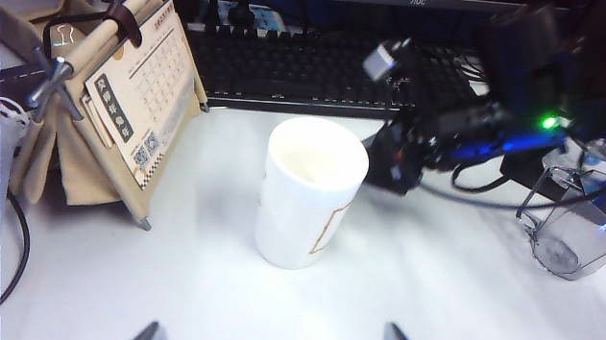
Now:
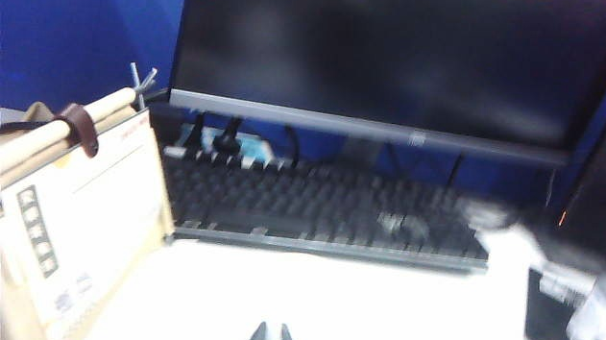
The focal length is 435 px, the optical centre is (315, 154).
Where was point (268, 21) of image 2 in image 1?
out of view
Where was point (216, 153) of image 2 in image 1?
[233, 26]
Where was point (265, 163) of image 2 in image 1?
[278, 33]
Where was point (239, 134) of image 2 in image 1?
[251, 6]
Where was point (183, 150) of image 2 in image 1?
[203, 26]
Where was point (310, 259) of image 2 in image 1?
[323, 117]
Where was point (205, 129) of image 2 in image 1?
[219, 2]
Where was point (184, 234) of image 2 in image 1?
[216, 103]
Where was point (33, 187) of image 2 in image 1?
[103, 76]
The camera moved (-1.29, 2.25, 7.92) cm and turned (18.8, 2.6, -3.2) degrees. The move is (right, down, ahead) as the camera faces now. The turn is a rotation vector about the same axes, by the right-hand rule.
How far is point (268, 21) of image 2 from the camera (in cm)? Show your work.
In image 1: out of view, so can't triangulate
Estimated depth ≈ 43.1 cm
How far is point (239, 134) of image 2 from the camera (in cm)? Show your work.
In image 1: (251, 6)
Lens distortion: small
With the camera's turn undone = (251, 6) rotated by (-18.8, -2.6, 3.2) degrees = (239, 150)
Parallax in y = 150 - 134 = 16 px
Pixels from centre = 150 - 154 = -4 px
Depth = (focal length · move down - pixels from centre · move ahead) / parallax = (435 · 2.25 - (-4) · 7.92) / 16 = (978.75 - (-31.68)) / 16 = 1010.43 / 16 = 63.2 cm
